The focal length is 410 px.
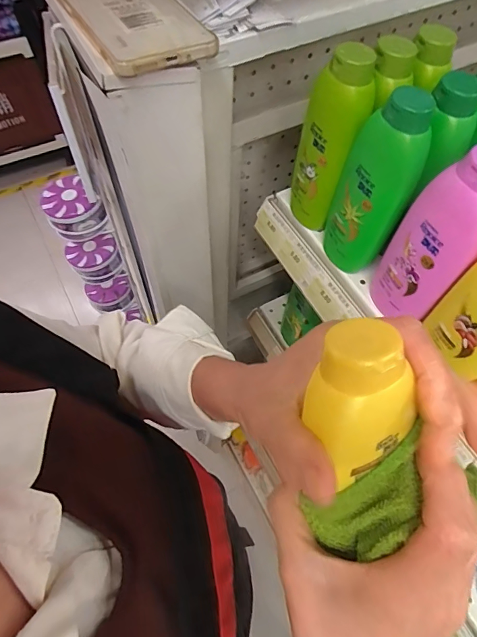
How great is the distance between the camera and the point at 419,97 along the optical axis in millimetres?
275

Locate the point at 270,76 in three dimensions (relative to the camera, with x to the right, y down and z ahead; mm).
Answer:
(37, -274, 466)

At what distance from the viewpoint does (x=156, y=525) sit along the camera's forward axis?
0.263 m

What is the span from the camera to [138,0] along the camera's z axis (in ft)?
0.997

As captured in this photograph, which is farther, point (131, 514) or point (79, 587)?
point (131, 514)

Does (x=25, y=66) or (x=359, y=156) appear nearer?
(x=359, y=156)

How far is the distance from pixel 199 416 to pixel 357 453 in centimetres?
16.5

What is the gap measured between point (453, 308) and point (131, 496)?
0.858 ft

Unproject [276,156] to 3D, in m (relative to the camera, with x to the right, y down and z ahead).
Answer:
(0.053, -0.225, 0.575)

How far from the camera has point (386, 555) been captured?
18.6 centimetres

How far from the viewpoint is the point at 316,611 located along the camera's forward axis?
197 millimetres

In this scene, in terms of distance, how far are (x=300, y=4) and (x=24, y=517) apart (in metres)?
0.421

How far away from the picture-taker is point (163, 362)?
338mm

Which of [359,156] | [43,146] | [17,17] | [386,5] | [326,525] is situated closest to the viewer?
[326,525]

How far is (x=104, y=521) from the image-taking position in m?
0.240

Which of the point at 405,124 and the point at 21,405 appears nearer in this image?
the point at 21,405

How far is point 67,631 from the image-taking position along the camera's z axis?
0.176 metres

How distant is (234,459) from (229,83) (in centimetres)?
130.4

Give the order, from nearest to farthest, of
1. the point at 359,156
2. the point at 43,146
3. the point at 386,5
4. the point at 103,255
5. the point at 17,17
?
the point at 359,156 < the point at 386,5 < the point at 103,255 < the point at 17,17 < the point at 43,146

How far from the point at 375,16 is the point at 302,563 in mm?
436

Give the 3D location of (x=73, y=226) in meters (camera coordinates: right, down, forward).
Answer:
(-0.188, -0.105, 0.471)

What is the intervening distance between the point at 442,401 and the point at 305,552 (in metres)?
0.104

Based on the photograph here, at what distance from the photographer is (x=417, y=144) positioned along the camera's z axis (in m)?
0.285
